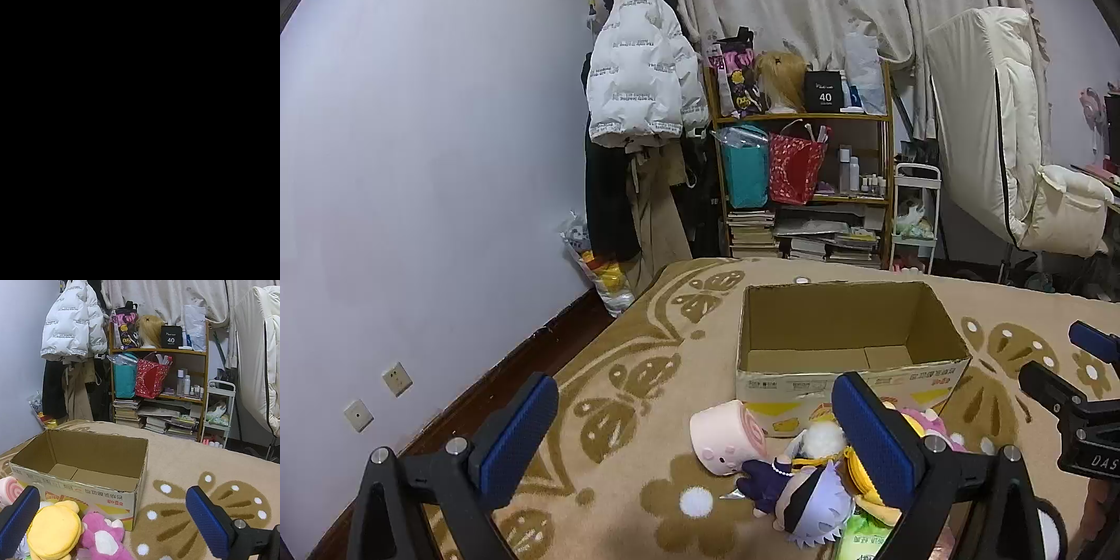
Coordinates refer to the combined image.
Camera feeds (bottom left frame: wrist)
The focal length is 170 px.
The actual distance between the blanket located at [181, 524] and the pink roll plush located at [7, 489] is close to 333 mm.
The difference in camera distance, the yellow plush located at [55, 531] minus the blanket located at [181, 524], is -107 mm.
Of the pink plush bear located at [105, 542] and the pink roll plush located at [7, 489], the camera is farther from the pink roll plush.
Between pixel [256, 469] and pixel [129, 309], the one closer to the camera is pixel [256, 469].
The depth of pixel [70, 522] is 186 mm.
